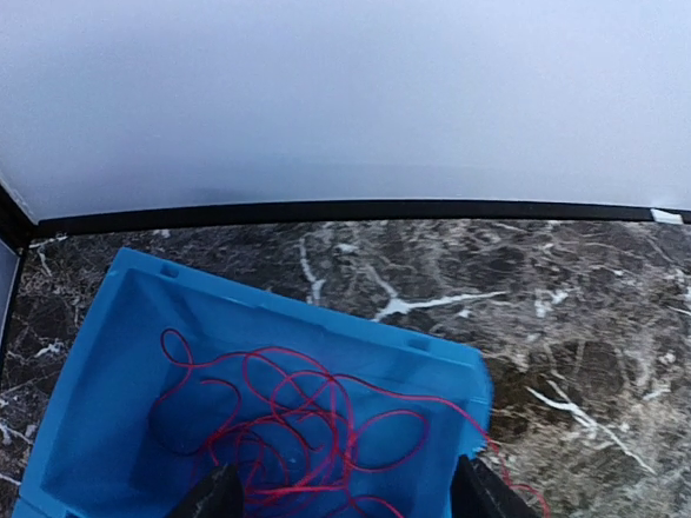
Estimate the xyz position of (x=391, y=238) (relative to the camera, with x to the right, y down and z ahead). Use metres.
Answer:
(0.041, -0.018, 0.359)

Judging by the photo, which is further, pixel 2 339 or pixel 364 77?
pixel 2 339

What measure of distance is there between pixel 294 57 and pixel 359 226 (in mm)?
163

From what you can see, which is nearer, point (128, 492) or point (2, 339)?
point (128, 492)

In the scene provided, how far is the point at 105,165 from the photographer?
31.0cm

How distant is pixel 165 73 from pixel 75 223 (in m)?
0.22

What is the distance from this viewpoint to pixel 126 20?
200 millimetres

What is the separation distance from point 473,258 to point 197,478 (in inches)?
11.58

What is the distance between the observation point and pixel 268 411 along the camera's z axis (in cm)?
27.4

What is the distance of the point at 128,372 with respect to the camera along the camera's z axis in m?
0.22

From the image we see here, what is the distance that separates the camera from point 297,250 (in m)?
0.34

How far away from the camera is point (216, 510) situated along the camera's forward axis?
67 millimetres

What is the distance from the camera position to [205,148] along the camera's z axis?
31.4 centimetres

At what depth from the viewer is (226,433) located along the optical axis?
0.26 meters

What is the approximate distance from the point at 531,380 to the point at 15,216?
52.8 centimetres

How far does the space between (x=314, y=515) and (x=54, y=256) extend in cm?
32.4

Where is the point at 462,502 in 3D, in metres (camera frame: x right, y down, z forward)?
(0.026, 0.054, 0.076)

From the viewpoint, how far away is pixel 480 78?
0.28 metres

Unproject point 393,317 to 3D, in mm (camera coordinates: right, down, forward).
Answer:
(39, 47, 323)

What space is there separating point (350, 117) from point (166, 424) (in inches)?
10.71

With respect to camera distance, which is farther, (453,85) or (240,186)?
(240,186)

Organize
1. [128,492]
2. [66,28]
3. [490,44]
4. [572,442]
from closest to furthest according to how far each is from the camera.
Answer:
[66,28] < [128,492] < [490,44] < [572,442]

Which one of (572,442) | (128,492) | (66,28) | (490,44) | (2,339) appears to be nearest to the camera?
(66,28)
